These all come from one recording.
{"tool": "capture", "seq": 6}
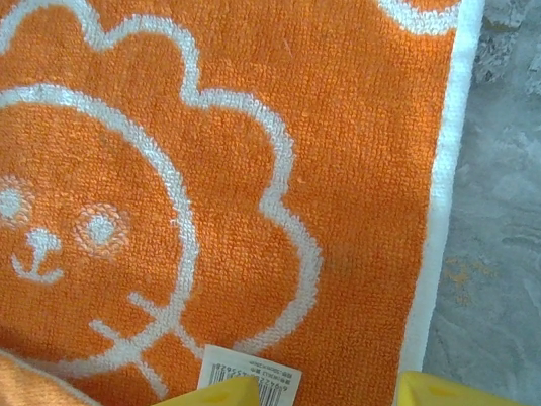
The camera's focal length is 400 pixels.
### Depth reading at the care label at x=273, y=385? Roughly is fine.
Around 0.12 meters.

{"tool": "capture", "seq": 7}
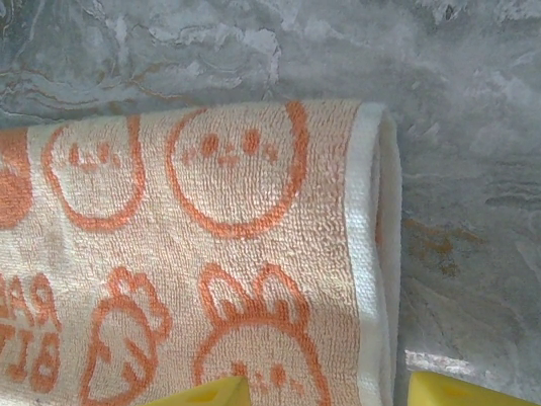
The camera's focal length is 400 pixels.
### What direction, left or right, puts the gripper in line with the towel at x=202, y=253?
Left.

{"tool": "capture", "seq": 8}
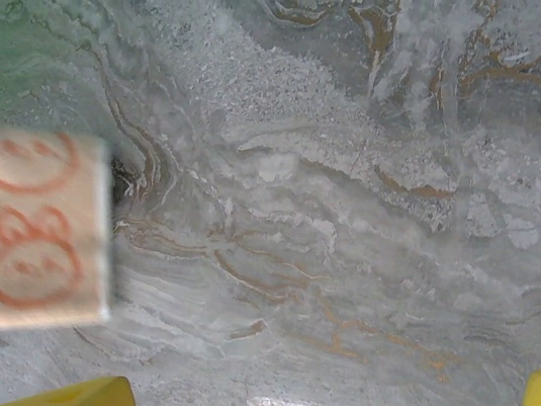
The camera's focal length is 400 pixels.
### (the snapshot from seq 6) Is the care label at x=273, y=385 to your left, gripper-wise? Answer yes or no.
Yes.

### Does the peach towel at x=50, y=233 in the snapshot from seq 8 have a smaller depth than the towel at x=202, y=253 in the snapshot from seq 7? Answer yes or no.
No.

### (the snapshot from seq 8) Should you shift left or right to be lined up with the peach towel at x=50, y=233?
Left.

